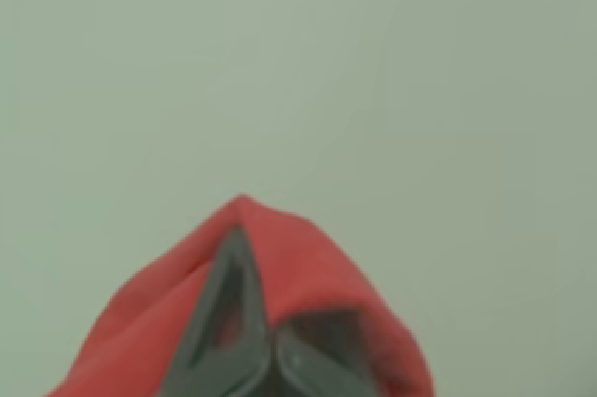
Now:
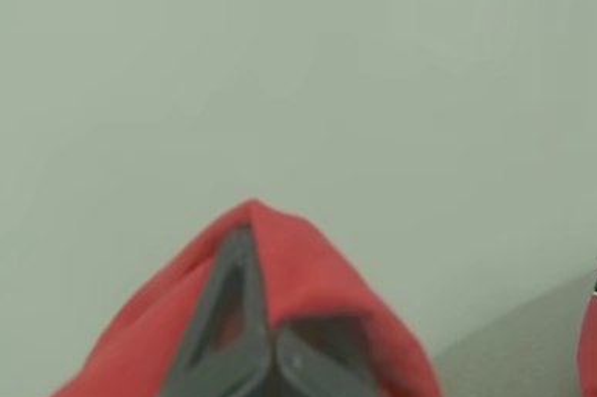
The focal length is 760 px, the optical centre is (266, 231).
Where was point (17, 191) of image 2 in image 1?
[148, 228]
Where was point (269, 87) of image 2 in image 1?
[396, 143]
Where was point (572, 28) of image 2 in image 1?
out of view
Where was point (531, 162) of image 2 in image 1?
out of view
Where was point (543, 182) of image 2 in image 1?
out of view
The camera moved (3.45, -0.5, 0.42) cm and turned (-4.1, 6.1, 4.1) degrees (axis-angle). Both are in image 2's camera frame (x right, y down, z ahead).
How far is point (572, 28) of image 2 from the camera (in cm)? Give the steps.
Match in image 1: out of view, so can't triangulate
Depth by eye: about 83.9 cm
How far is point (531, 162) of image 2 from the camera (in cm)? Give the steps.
Match in image 1: out of view, so can't triangulate
Depth by eye: about 84.8 cm
